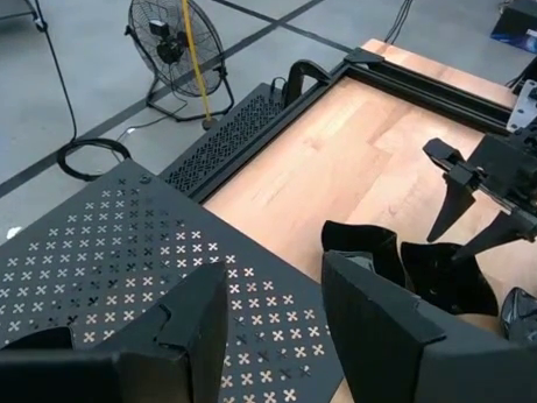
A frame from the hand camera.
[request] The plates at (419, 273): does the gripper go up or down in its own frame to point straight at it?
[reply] down
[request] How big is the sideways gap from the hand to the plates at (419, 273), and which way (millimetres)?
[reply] 198 millimetres to the right
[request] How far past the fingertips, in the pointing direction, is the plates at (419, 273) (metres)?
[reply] approx. 0.276 metres
